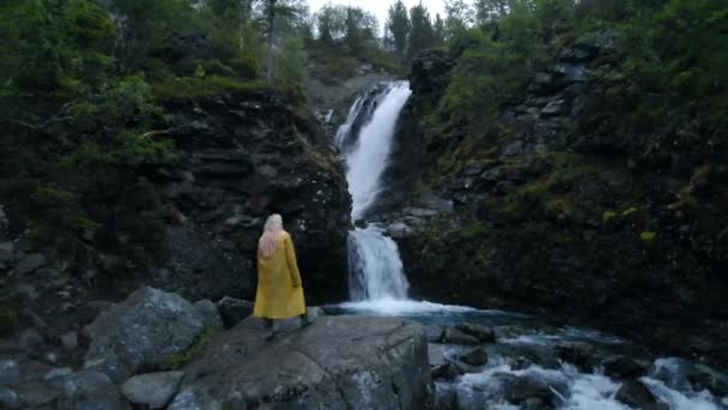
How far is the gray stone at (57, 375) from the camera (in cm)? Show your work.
Edge pixels: (44, 375), (73, 371)
Real size ~ 37.4 cm
Size in the image = sqrt((73 - 44)**2 + (375 - 371)**2) = 29 px
Focal length ~ 480 px
Distance from the camera = focal length * real size / size in the image = 480 * 37.4 / 29 = 619.0 cm
